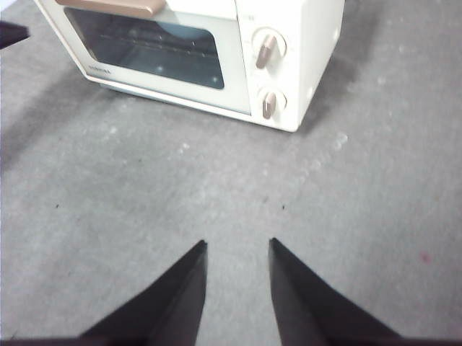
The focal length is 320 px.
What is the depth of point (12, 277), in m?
0.39
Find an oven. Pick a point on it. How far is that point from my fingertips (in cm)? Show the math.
Where the fingertips would meet: pixel (239, 250), depth ≈ 12.3 cm
Oven: pixel (216, 50), depth ≈ 37.0 cm
Ahead = object depth − fingertip depth = 37.0 − 12.3 = 24.7 cm
Right of the fingertips ≈ -2.4 cm
Down from the fingertips ≈ -16.8 cm
Distance = √(ahead² + right² + down²) = √(24.7² + (-2.4)² + (-16.8)²) = 30.0 cm
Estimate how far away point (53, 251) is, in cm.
40.2
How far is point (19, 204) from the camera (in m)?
0.45
